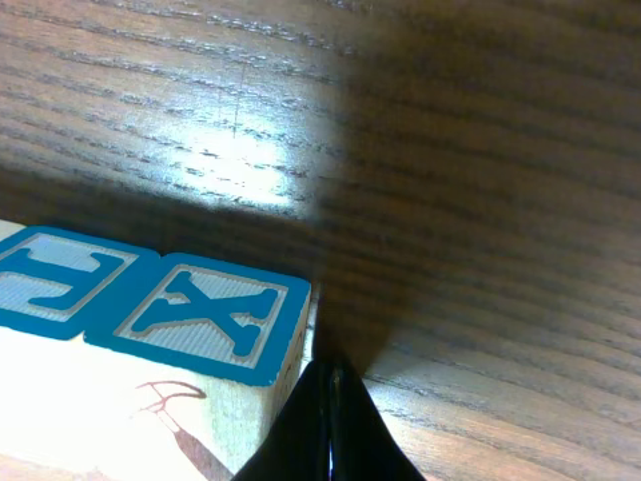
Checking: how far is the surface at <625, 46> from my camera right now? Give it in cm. 6.2 cm.
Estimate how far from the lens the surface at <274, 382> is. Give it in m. 0.066 m.
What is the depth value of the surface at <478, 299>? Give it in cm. 8.3 cm.
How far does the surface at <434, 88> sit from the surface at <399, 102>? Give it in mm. 6 mm.
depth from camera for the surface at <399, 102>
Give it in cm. 7.0 cm.
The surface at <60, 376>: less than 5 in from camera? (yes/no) Yes.
